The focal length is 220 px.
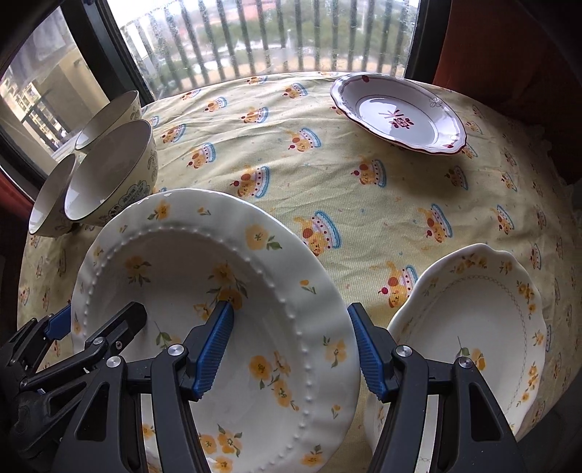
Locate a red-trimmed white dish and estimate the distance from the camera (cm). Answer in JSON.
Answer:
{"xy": [400, 112], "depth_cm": 23.2}

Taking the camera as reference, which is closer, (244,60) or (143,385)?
(143,385)

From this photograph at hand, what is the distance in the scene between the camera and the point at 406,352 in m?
0.073

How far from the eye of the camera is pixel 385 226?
7.16 inches

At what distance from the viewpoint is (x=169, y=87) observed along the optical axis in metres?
1.488

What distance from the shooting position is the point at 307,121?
0.774 ft

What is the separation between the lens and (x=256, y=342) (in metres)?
0.118

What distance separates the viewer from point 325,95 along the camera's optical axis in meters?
0.258

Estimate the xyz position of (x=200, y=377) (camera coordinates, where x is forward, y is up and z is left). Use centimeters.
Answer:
(6.7, -4.7, 3.2)

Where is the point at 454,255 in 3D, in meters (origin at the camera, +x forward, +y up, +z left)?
(0.132, -0.004, -0.122)

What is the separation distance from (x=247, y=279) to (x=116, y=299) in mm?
107

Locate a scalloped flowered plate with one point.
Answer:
[479,320]

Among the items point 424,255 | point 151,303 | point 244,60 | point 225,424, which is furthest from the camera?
point 244,60

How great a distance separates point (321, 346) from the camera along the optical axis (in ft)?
0.303

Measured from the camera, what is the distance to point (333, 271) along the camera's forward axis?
0.171 meters

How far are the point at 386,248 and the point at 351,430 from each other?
15.2 centimetres

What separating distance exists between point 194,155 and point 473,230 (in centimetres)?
32.0

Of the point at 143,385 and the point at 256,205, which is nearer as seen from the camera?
the point at 143,385

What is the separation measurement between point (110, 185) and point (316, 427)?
29.3 centimetres

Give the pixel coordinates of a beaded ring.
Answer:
[204, 262]
